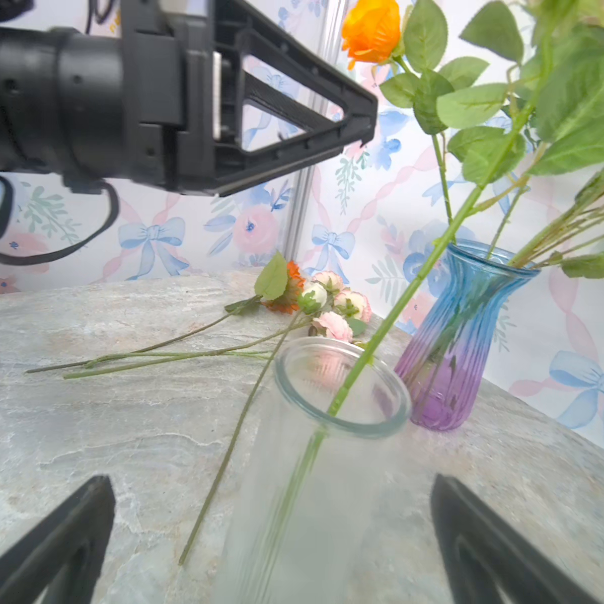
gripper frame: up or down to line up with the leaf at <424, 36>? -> In gripper coordinates, the vertical direction toward the leaf at <424, 36> is up.
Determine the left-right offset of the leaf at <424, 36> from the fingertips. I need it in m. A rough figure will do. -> Roughly 0.16 metres to the right for the leaf at <424, 36>.
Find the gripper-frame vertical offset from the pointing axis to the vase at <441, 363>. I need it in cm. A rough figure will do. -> The up/down move of the end effector in its own frame that lines it up with the vase at <441, 363> is 18 centimetres down.
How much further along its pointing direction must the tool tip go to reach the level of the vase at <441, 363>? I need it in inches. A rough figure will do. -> Looks like 11 inches.
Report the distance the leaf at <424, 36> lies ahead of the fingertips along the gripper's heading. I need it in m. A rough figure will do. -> Estimated 0.35 metres.
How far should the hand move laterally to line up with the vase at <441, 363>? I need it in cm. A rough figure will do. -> Something like 22 centimetres to the right.
